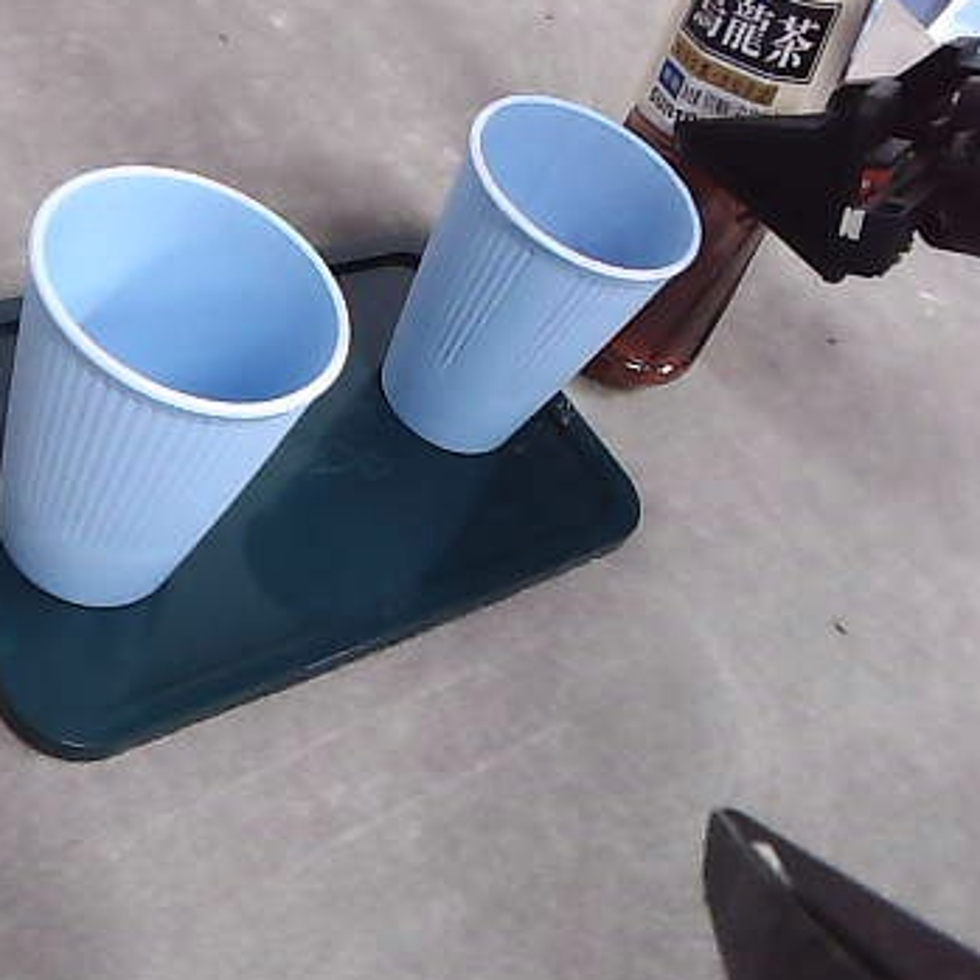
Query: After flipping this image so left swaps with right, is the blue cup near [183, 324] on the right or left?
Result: right
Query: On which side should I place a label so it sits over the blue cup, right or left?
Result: left
